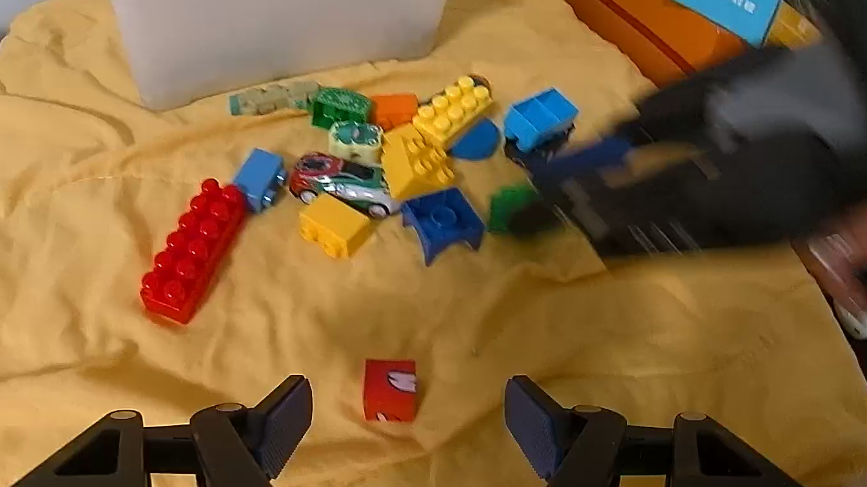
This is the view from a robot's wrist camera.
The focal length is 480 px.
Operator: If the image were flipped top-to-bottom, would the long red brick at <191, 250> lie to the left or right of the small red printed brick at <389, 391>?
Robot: Left
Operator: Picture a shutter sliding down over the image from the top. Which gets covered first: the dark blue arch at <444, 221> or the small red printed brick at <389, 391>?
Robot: The dark blue arch
